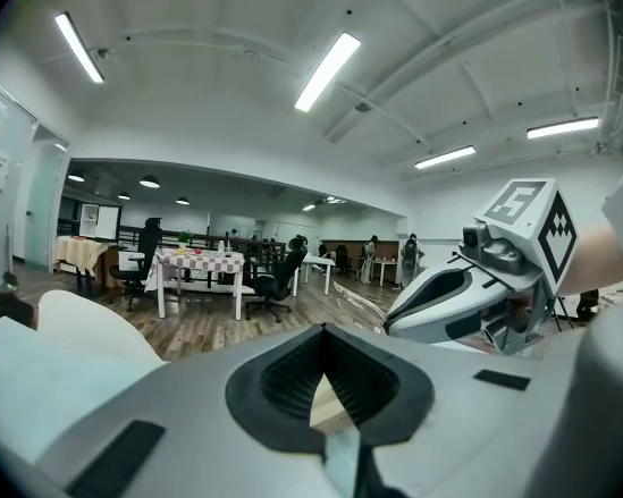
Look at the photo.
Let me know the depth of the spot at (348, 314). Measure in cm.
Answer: 240
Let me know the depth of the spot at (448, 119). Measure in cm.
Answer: 199
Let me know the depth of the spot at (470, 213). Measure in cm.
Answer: 300
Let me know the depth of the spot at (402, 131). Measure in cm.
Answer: 266
